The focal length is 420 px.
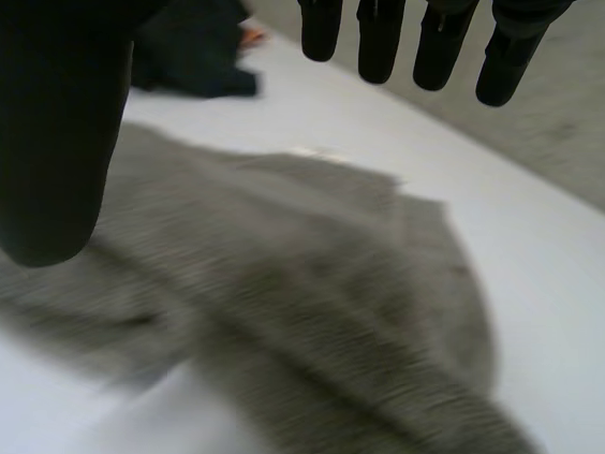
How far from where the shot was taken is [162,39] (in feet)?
1.335

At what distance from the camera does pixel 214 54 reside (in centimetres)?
45.7

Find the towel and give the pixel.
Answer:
(315, 295)

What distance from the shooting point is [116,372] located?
225 mm

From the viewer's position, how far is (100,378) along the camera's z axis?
0.735 feet
